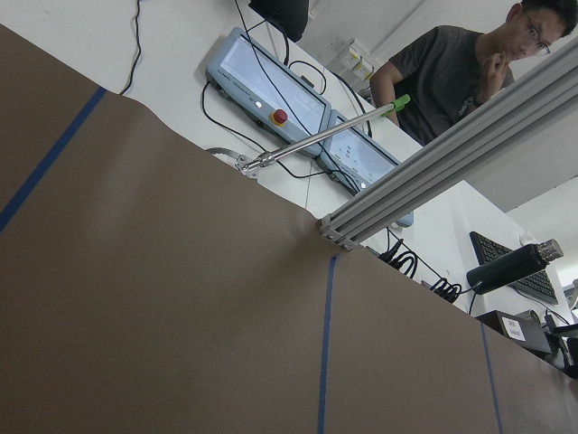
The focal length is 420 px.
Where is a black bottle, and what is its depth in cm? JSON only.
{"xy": [530, 258], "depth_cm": 101.1}
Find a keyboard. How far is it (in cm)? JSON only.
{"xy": [536, 285], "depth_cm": 135.7}
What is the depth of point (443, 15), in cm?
225.5
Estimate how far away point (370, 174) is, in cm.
101.7
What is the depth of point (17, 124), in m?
0.444
